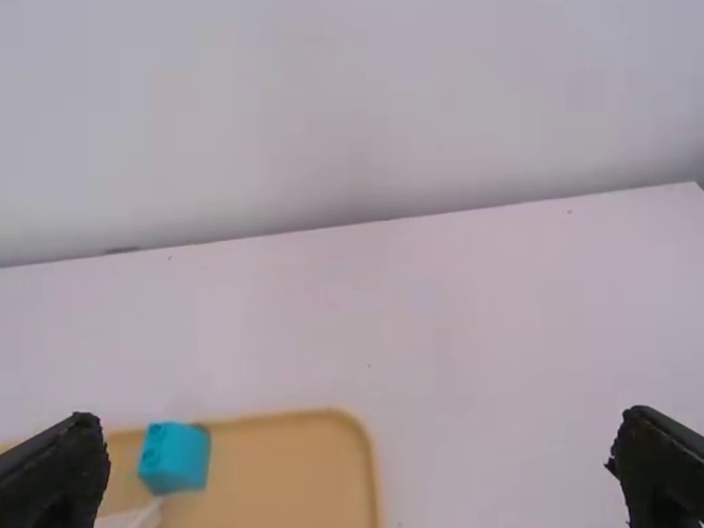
Of the spot at 332,402 and the spot at 570,92, which is a longer way from the camera? -> The spot at 570,92
Of the spot at 133,423 and the spot at 191,251, which is a longer way from the camera? -> The spot at 191,251
Of the spot at 136,308 and the spot at 692,310, which is a longer way from the camera? -> The spot at 136,308
Find the distance between the spot at 603,84 and the camera. Answer in cm. Round it. Write numbers in words. -> Forty-three centimetres
